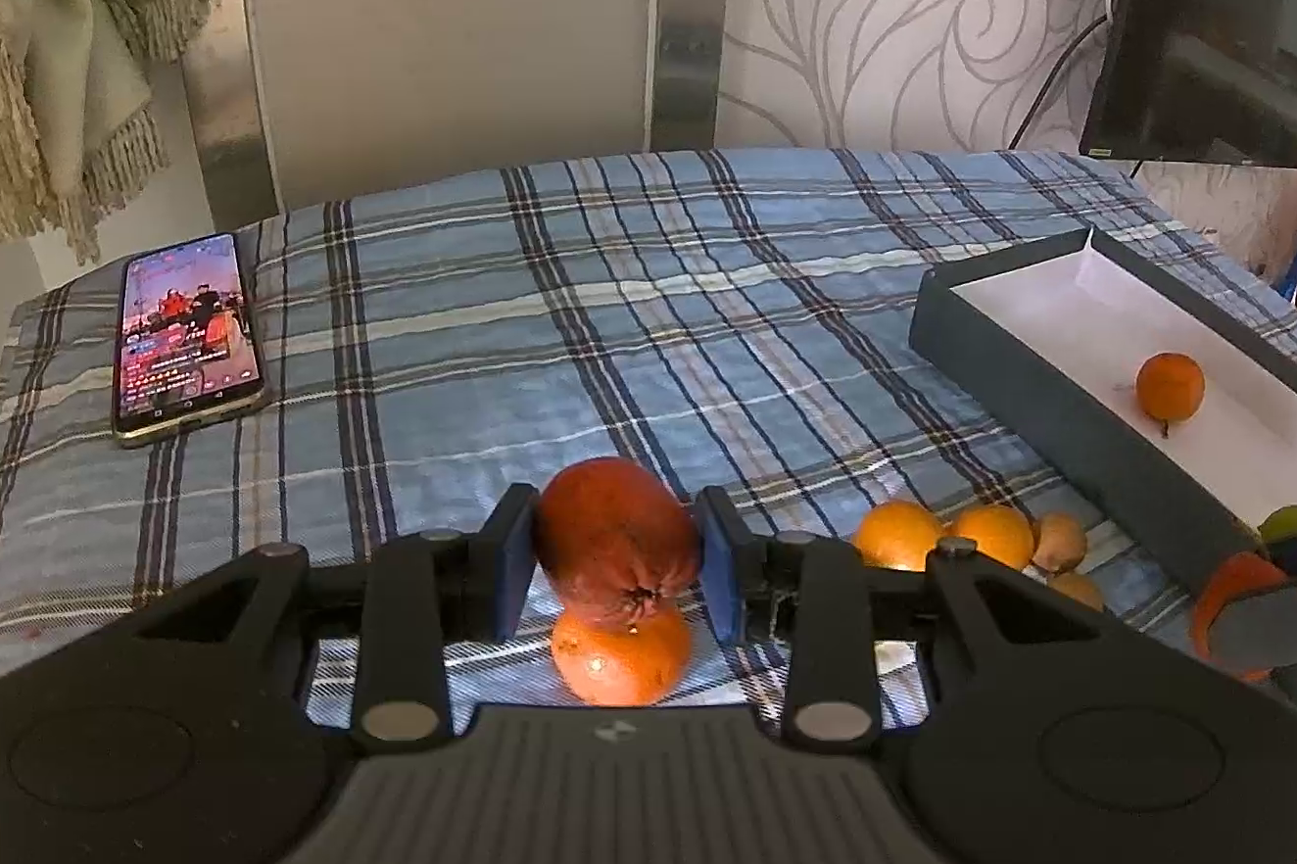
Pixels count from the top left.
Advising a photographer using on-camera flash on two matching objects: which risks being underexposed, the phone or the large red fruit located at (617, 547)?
the phone
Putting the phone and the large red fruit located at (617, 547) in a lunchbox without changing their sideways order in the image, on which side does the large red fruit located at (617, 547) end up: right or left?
right
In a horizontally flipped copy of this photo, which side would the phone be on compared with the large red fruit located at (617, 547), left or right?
right
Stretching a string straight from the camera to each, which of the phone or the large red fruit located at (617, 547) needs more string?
the phone
